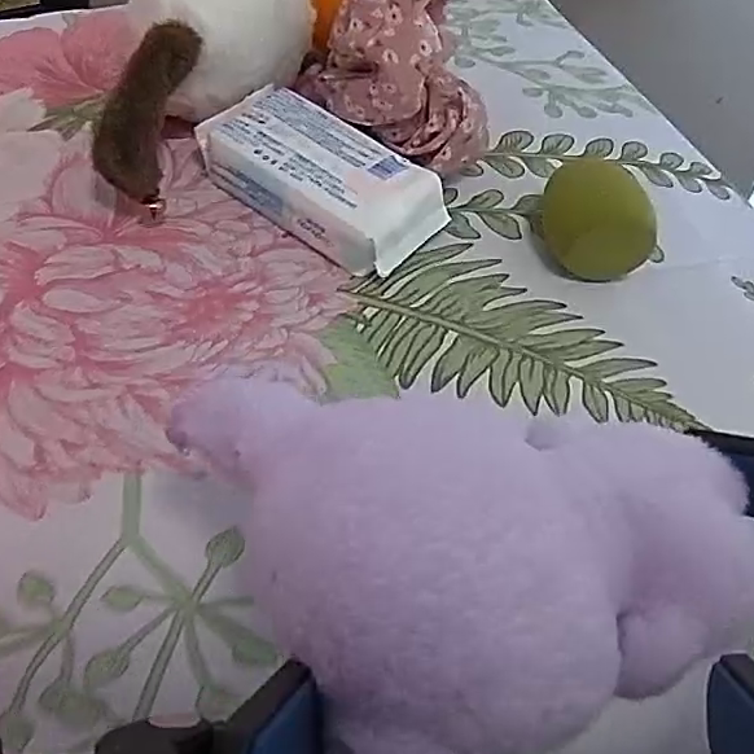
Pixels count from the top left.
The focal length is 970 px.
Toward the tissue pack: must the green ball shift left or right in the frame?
left
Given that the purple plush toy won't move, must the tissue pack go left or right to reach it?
right
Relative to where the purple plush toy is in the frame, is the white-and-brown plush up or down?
up
